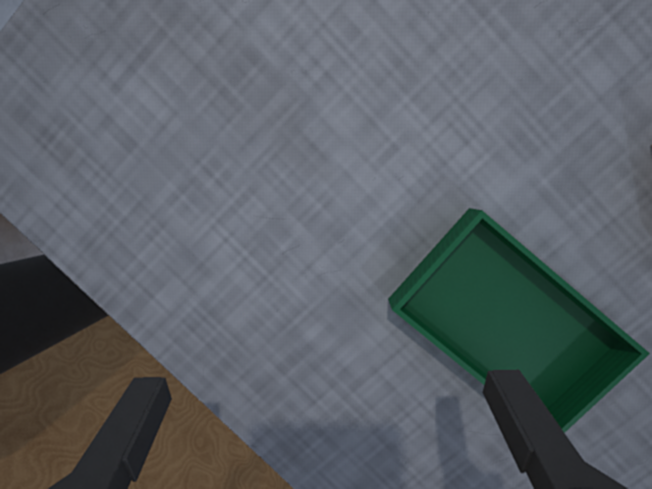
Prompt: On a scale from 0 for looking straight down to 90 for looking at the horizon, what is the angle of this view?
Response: 9°

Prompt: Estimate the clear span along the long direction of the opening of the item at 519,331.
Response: 10 cm

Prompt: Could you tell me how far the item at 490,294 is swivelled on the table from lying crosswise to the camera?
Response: 39°

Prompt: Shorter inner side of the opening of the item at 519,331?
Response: 6 cm

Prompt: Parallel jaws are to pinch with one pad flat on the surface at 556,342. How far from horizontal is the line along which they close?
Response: 90°

